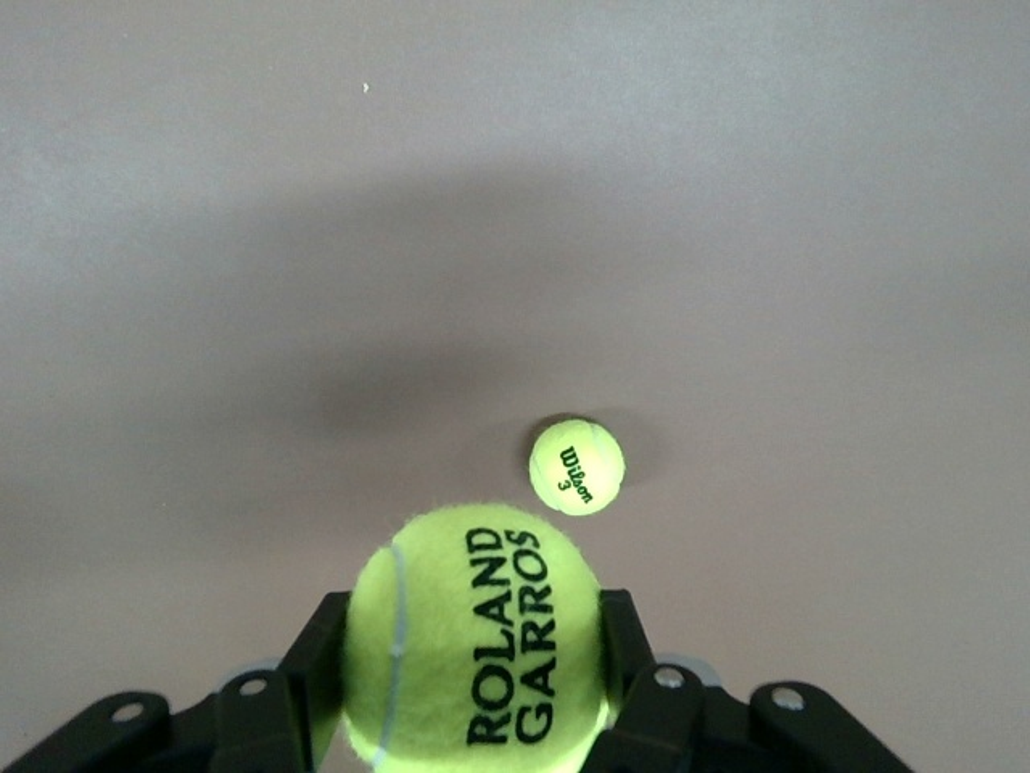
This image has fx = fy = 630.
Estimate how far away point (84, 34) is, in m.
0.39
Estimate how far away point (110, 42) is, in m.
0.39
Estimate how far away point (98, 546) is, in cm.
53.5
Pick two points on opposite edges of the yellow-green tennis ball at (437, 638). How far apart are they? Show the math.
True size ~ 5.4 cm
Opposite edges: (345, 638), (601, 638)
Apparent size = 601 - 345 = 256 px
